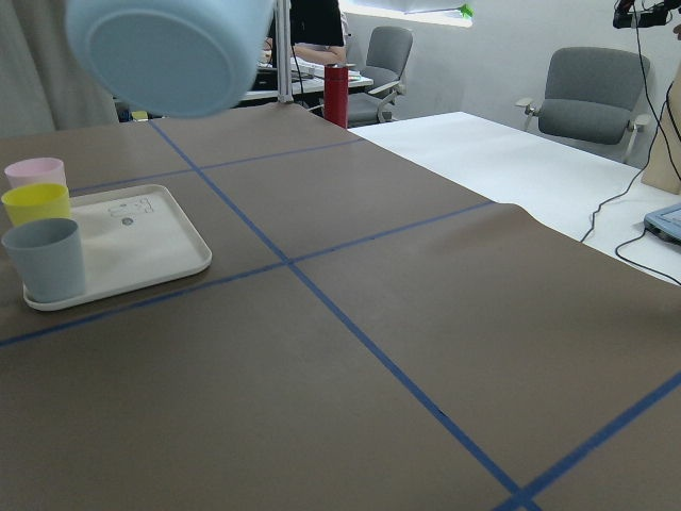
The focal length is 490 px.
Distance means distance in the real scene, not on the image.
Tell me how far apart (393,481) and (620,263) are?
485 mm

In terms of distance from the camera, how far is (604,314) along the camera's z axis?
580mm

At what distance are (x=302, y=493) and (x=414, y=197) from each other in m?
0.586

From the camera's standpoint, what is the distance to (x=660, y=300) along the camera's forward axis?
1.985ft

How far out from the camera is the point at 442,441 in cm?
42.1

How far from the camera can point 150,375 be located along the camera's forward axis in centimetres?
48.2

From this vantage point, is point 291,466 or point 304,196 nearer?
point 291,466

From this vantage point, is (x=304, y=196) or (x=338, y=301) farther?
(x=304, y=196)

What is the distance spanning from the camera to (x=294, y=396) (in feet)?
1.516

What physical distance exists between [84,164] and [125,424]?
0.715 m

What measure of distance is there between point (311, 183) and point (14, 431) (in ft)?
1.999

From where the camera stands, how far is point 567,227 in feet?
3.304

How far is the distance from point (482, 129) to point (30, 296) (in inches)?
55.36

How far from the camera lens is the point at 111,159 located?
1.005 m

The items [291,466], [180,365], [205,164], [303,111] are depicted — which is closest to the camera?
[291,466]

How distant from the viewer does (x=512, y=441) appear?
1.385 ft

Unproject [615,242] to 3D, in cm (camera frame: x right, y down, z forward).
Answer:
(53.1, -2.3, 95.4)

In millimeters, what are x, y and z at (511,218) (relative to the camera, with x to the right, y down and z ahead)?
(274, -57, 796)

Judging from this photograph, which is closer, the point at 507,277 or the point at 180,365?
the point at 180,365

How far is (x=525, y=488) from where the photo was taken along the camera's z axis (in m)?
0.384

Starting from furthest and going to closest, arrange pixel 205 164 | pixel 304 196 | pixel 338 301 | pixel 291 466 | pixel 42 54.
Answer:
pixel 42 54 > pixel 205 164 > pixel 304 196 > pixel 338 301 > pixel 291 466

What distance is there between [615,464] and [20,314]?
0.622 meters

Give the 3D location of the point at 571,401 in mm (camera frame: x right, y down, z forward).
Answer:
(216, 139, 461)
